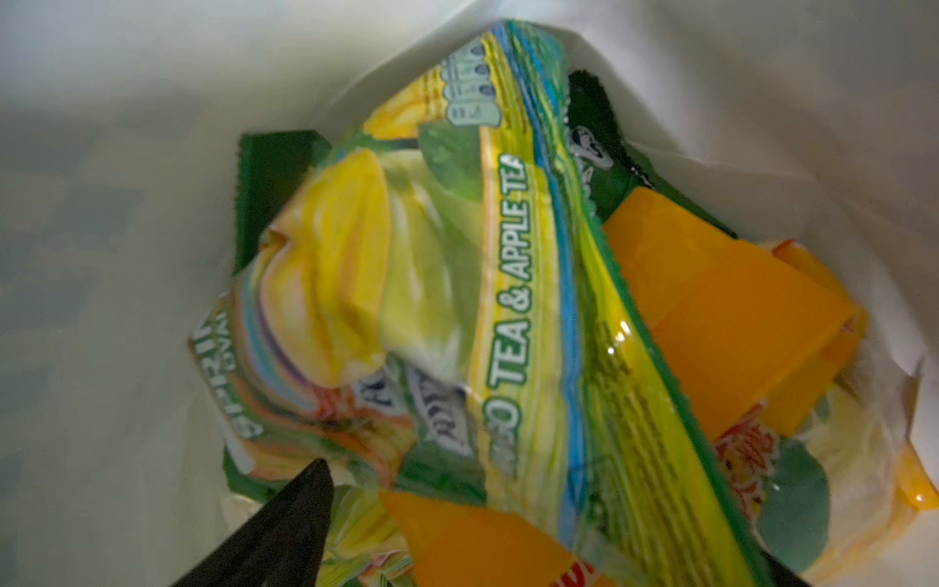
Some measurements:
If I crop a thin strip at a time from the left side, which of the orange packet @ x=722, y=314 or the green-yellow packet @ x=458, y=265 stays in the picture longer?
The orange packet
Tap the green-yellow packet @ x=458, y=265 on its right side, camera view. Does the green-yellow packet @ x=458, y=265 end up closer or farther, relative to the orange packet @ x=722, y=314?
Farther
